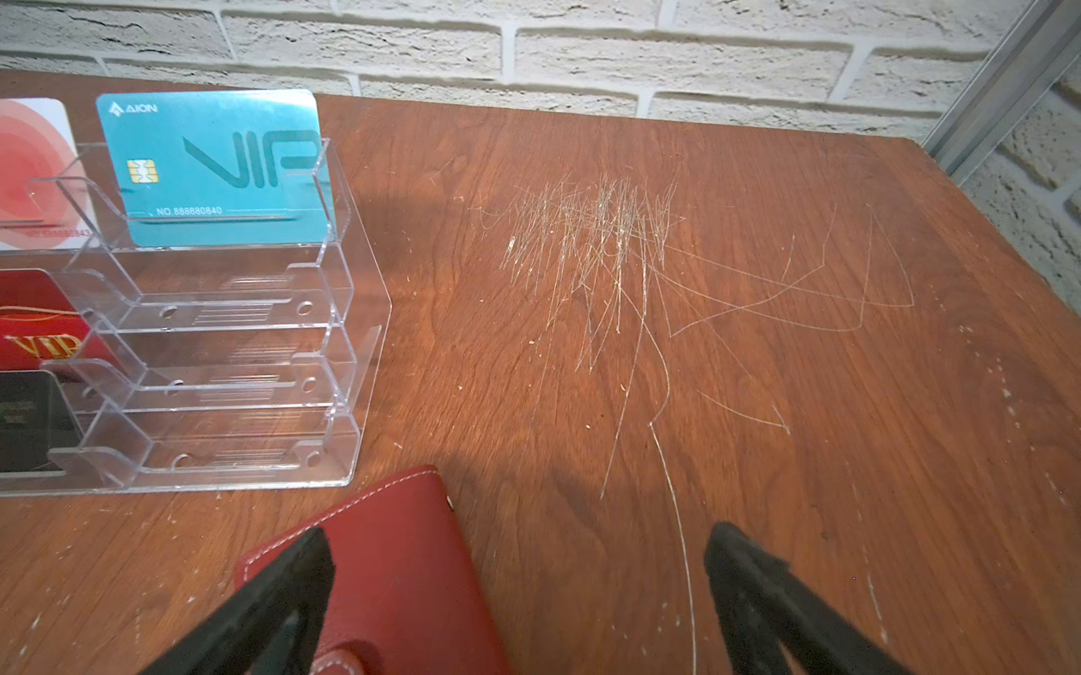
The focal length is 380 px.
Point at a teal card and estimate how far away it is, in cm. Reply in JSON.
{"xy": [215, 156], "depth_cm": 15.7}
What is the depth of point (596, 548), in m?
0.158
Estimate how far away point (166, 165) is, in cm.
15.8
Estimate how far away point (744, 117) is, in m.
0.379
